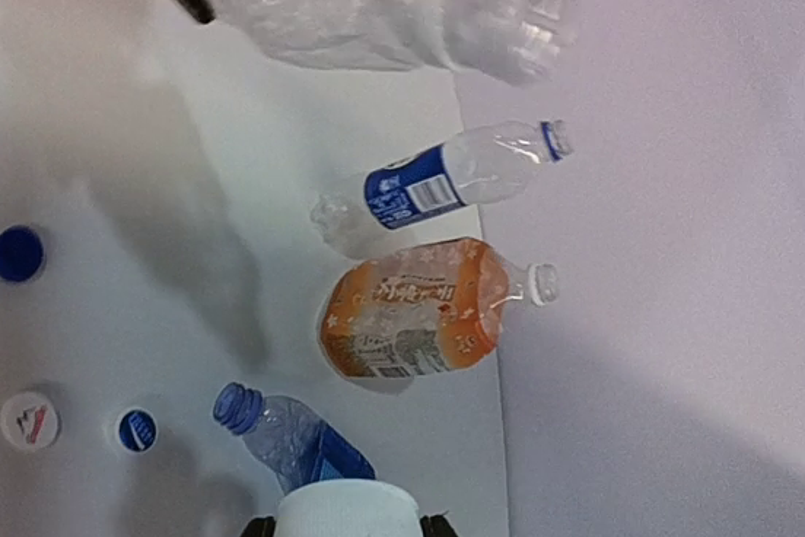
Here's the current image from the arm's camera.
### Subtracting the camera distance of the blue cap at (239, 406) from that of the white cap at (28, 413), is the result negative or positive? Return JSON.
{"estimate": "negative"}

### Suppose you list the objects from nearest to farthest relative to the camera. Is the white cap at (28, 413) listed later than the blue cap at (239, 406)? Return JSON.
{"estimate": "no"}

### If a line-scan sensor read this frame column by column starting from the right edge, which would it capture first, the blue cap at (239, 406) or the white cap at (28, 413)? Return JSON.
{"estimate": "the blue cap"}

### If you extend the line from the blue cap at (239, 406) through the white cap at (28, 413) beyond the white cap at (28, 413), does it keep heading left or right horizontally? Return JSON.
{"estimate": "left"}

